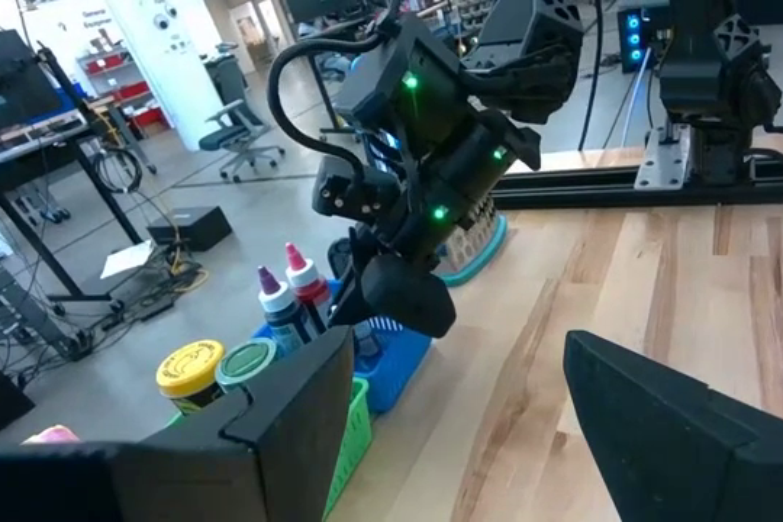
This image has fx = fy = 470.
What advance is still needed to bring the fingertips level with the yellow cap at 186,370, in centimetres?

Approx. 18.4 cm.

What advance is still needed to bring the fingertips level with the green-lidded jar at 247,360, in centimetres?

Approx. 17.9 cm.

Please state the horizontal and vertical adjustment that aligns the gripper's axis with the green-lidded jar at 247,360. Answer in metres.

Left by 0.126 m / down by 0.113 m.

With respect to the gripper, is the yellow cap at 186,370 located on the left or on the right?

Left.

